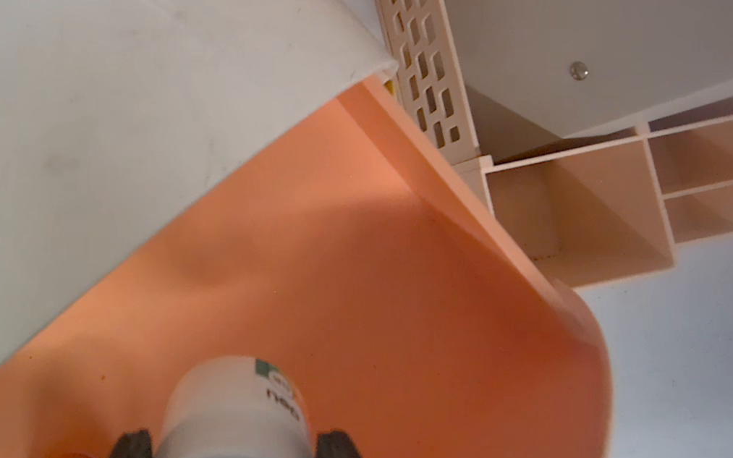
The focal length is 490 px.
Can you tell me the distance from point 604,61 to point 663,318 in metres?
0.211

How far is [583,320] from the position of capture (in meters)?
0.150

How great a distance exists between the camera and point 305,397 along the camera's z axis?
15.7 centimetres

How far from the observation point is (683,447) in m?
0.394

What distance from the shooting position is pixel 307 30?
0.108 metres

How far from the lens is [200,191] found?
84 millimetres

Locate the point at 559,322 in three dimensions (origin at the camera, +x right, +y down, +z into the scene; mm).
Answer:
(49, 23, 154)

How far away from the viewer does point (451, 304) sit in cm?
16.8

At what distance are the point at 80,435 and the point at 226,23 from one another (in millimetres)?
128

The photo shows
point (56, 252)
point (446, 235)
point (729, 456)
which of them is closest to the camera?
point (56, 252)

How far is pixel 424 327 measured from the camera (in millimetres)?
166

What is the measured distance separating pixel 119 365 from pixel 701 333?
0.385m

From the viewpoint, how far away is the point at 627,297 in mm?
388

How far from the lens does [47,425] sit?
13.9 centimetres

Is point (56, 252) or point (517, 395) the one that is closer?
point (56, 252)

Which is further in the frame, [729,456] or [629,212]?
[729,456]

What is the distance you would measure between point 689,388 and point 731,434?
3.6 centimetres

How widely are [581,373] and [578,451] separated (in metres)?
0.023

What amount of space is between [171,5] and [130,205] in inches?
1.59

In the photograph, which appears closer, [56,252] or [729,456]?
[56,252]

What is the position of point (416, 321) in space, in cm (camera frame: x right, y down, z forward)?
(1.3, 2.7, 16.6)

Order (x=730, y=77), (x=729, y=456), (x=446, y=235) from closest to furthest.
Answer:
1. (x=446, y=235)
2. (x=730, y=77)
3. (x=729, y=456)

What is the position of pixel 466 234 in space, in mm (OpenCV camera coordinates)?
(27, 1, 160)
